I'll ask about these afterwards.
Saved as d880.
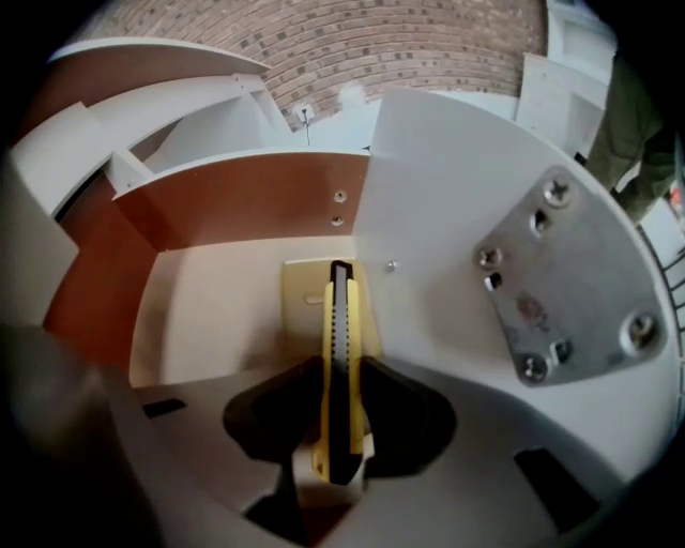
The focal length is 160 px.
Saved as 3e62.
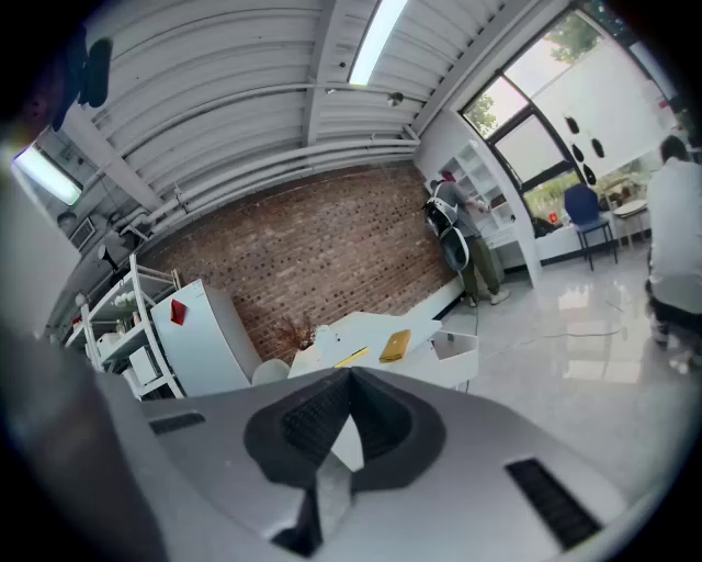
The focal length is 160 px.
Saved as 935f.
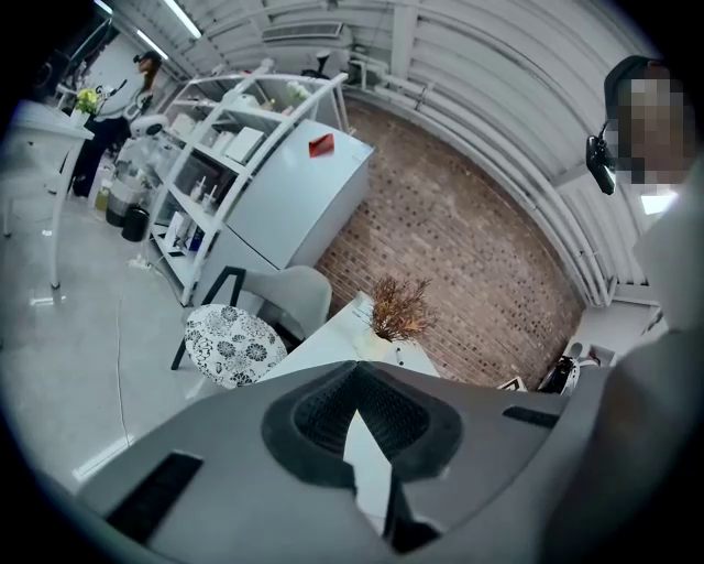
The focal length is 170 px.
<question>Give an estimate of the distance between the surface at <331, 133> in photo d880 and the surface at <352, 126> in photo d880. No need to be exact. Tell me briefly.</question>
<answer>The distance is about 0.15 m.</answer>
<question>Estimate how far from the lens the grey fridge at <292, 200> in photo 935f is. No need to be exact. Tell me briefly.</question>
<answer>Around 0.84 m.</answer>
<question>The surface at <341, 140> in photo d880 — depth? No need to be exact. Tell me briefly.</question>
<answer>0.89 m from the camera.</answer>
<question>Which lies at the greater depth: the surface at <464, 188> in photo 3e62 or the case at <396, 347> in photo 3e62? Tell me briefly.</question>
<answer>The surface at <464, 188> in photo 3e62, by depth.</answer>
